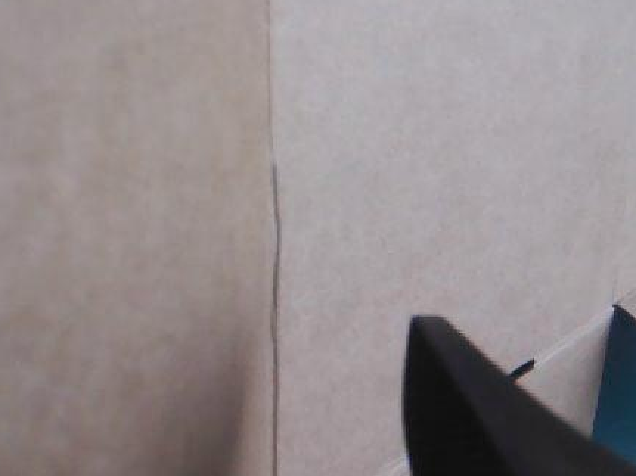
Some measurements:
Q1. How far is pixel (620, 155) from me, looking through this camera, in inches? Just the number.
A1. 10.4

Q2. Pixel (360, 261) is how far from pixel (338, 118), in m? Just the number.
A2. 0.038

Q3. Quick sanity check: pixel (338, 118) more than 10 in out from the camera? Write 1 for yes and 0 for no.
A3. 0

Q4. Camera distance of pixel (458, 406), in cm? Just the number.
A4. 9.1

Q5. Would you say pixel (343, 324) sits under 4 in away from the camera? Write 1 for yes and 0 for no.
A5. 0

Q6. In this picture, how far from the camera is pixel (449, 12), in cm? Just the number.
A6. 17.4

